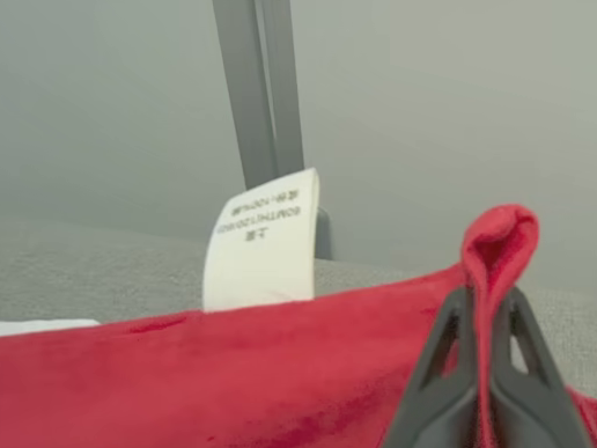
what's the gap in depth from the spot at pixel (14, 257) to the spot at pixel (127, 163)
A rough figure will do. Something like 36 cm.
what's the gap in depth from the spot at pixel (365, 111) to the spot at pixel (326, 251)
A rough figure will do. Something like 12 cm.
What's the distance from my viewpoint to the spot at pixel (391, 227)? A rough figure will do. 69 cm.
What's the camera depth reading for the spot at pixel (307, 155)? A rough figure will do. 68 cm from the camera.
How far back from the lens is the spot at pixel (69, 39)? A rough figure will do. 71 cm, roughly.
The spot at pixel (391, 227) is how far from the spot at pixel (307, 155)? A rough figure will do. My estimate is 13 cm.
